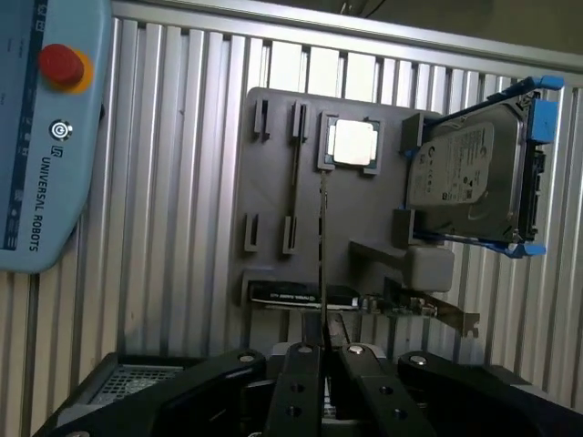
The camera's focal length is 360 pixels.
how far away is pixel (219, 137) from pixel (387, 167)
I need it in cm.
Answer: 17.5 centimetres
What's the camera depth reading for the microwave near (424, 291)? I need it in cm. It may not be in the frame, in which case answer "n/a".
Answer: n/a
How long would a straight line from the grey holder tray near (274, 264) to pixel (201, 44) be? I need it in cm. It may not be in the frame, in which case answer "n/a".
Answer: 22.9 centimetres
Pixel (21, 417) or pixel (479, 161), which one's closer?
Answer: pixel (479, 161)
